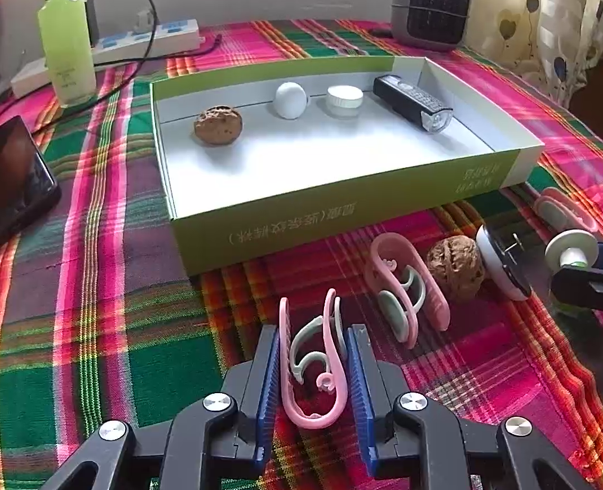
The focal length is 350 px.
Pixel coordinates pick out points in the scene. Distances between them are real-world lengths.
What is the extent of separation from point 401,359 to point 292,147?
146mm

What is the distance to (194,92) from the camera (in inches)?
8.79

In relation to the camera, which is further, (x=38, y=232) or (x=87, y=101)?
(x=87, y=101)

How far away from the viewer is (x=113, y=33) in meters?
0.438

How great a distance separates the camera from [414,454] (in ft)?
0.206

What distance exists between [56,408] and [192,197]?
126mm

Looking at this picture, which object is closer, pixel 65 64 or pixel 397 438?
pixel 397 438

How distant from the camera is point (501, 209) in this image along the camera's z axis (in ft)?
0.636

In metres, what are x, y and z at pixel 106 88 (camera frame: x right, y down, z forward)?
(-0.203, -0.162, 0.291)

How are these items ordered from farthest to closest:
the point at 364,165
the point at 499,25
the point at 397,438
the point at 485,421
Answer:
the point at 499,25
the point at 364,165
the point at 485,421
the point at 397,438

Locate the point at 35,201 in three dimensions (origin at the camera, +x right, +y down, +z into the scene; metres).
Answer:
(-0.163, -0.027, 0.165)

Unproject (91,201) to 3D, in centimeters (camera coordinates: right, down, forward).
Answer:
(-12.6, -2.6, 18.0)

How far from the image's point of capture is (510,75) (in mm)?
410

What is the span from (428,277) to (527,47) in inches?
31.94

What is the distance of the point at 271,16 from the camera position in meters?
0.528

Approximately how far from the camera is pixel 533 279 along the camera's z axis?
160 mm

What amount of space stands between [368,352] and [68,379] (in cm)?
12.1

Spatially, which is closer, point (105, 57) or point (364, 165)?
point (364, 165)

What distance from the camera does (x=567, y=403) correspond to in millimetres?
112

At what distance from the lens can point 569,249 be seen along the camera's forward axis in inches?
5.69

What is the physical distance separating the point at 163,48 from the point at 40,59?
0.628 feet

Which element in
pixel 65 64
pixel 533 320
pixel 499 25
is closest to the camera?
pixel 533 320

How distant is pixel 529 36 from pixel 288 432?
893 millimetres
